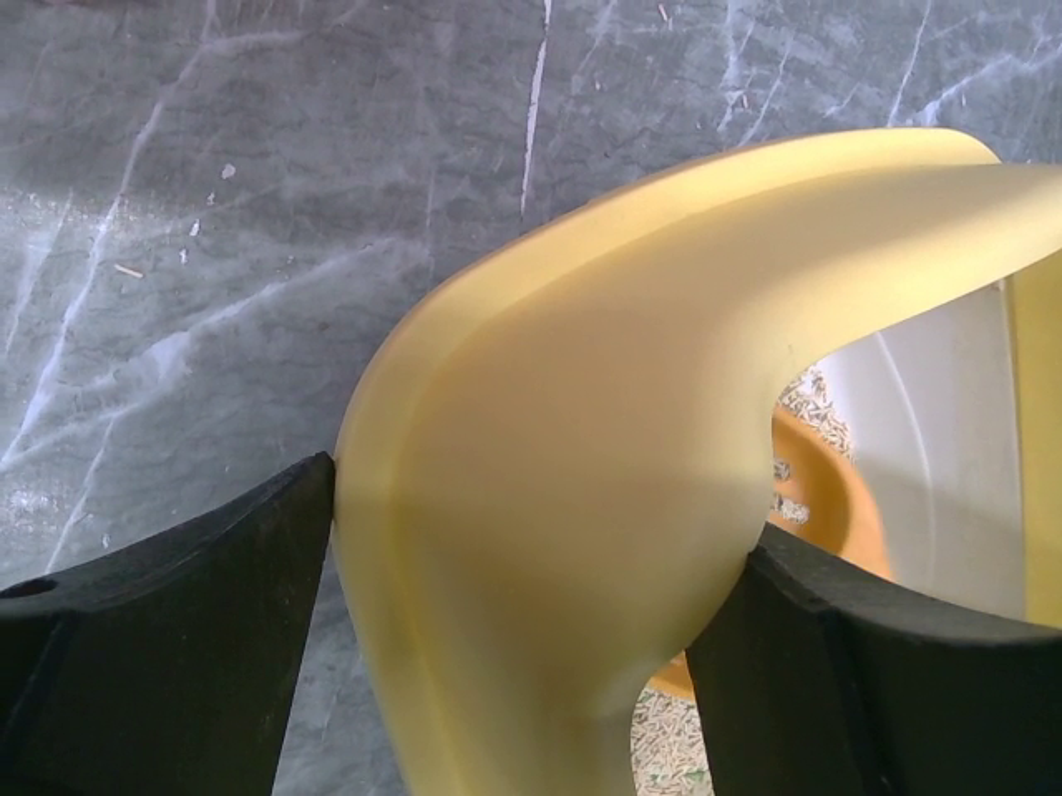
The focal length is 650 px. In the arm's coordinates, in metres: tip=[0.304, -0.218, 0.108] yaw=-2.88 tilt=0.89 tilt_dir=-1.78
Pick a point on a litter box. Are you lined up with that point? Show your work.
Litter box: pixel (550, 548)
Spot straight below the gripper: (502, 479)
Gap right in the picture ≈ -0.008 m (measured in the arm's xy plane; from this camera angle, the point appears right of the landing spot)
Gap up in the picture ≈ -0.004 m
Picture right, in the arm's axes = (cos(yaw), sin(yaw)) = (cos(-2.88), sin(-2.88)) = (-0.966, -0.259)
Picture up, in the arm's axes = (-sin(yaw), cos(yaw)) = (0.259, -0.966)
Move = gap right × picture right + gap up × picture up = -0.008 × (-0.966, -0.259) + (-0.004) × (0.259, -0.966) = (0.007, 0.006) m
Goal = tip + move = (0.304, -0.218) + (0.007, 0.006) = (0.311, -0.212) m
Distance to move = √(0.007² + 0.006²) = 0.009 m
Lined up (within 0.02 m)? 0.009 < 0.02, so yes
